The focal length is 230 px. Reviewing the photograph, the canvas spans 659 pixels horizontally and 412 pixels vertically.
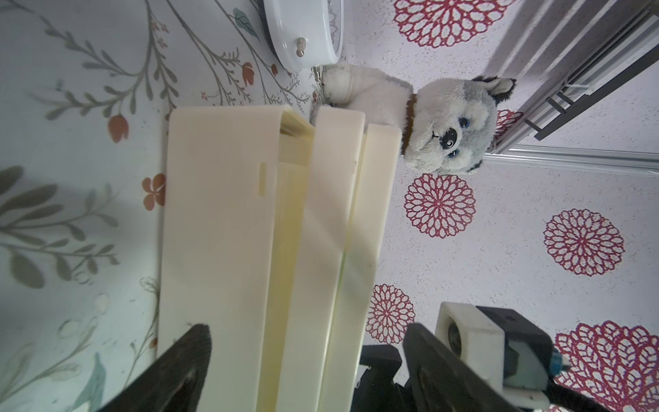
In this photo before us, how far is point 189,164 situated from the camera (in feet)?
0.361

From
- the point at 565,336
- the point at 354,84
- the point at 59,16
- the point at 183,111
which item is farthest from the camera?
the point at 565,336

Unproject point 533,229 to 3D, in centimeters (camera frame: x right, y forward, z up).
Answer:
(63.2, 65.9, -7.0)

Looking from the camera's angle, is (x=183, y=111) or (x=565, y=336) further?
(x=565, y=336)

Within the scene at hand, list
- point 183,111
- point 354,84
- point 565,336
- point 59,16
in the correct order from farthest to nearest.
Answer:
1. point 565,336
2. point 354,84
3. point 183,111
4. point 59,16

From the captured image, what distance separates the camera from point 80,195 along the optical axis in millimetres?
88

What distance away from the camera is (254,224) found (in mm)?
98

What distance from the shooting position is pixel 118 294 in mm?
106

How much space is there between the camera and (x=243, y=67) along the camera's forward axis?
165 mm

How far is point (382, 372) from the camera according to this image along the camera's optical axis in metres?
0.188

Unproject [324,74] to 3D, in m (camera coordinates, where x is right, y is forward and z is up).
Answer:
(0.016, 0.312, 0.165)

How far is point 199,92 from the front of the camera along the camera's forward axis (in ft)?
0.437

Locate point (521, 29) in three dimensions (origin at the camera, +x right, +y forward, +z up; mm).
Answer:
(342, 377, 268)

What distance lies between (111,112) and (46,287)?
2.60 inches

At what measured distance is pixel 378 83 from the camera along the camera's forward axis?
0.310 meters

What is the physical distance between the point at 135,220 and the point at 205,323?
0.057m

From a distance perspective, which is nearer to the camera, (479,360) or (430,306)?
(479,360)

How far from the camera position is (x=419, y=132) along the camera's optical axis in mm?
274

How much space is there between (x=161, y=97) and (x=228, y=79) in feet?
0.175

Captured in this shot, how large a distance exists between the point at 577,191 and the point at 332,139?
3.012 ft

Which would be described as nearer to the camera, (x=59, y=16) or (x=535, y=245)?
(x=59, y=16)

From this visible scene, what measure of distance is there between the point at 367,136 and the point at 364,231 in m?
0.039

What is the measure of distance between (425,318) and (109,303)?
783 millimetres
